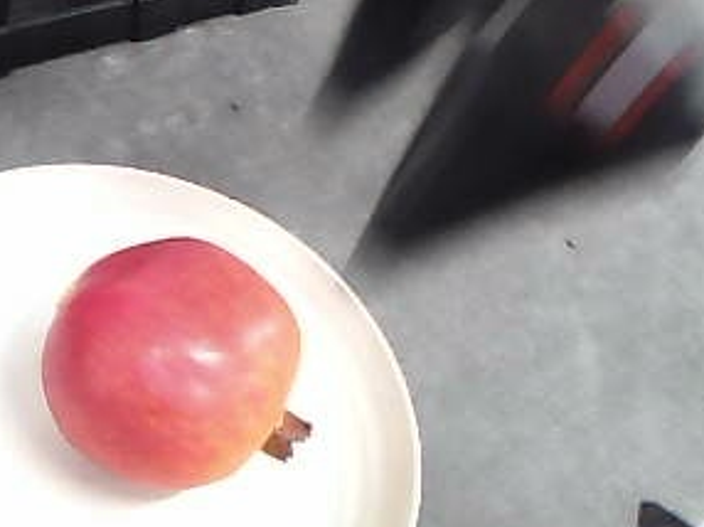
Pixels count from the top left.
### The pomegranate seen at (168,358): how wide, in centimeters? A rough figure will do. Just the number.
8

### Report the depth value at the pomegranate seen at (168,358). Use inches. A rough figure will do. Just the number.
13

